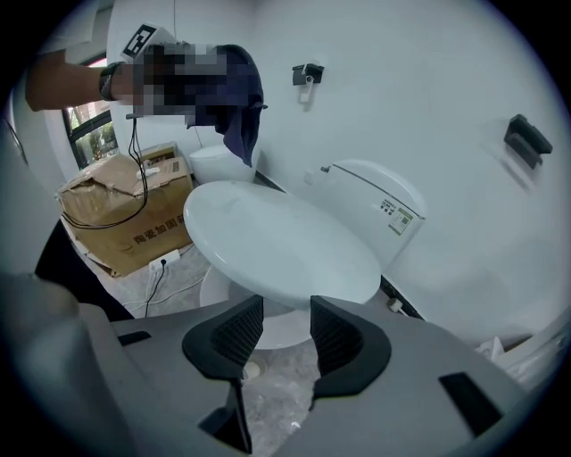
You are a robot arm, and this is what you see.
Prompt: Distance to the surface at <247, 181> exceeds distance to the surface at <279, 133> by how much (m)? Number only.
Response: 0.225

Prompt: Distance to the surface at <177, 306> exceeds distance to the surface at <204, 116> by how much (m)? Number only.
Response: 0.382

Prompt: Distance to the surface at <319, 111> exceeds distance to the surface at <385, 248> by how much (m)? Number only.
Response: 0.286

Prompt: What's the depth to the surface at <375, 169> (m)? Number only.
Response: 0.363

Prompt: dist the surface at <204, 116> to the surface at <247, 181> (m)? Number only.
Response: 1.172

